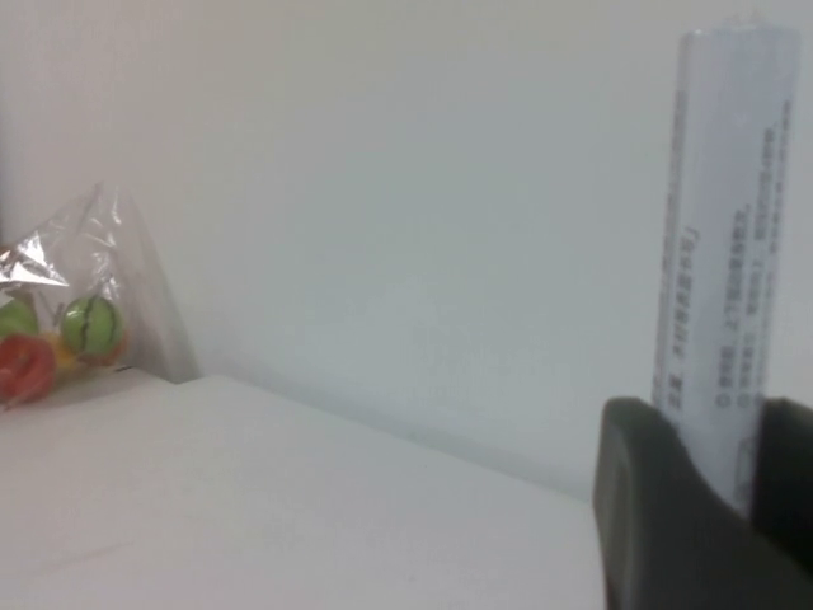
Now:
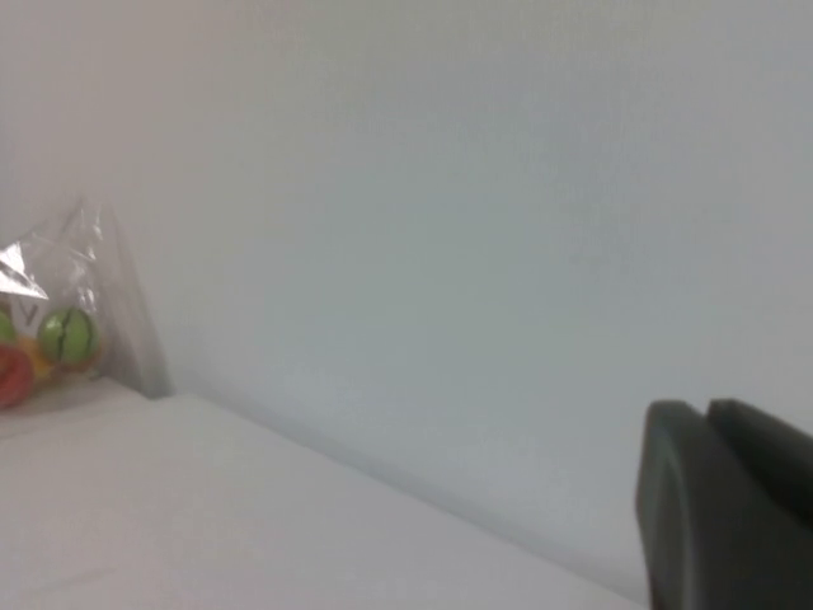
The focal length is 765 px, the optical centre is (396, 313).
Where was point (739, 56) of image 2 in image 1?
out of view
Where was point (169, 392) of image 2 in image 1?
[197, 375]
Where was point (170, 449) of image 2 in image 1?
[198, 428]
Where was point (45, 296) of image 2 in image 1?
[65, 284]
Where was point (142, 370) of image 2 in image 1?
[168, 355]
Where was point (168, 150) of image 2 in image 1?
[180, 120]
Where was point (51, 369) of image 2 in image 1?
[74, 359]
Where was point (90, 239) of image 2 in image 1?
[109, 225]
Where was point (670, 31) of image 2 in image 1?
out of view
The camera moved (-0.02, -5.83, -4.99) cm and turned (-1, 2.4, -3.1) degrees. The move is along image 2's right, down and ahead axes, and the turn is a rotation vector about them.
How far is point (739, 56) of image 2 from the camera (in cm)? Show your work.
In image 1: out of view, so can't triangulate
Depth by eye: about 49.1 cm
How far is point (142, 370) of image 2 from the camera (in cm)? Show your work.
In image 1: (168, 355)
Lens distortion: small
Corrected for the turn = (168, 355) rotated by (1, -2.4, 3.1) degrees = (131, 329)
Disparity in y = 329 - 370 = -41 px
Pixels from centre = 329 - 313 = 16 px
Depth = (focal length * move down - pixels from centre * move ahead) / disparity = (765 * (-5.83) - 16 * (-4.99)) / (-41) = (-4459.95 - (-79.84)) / (-41) = -4380.11 / (-41) = 106.8 cm
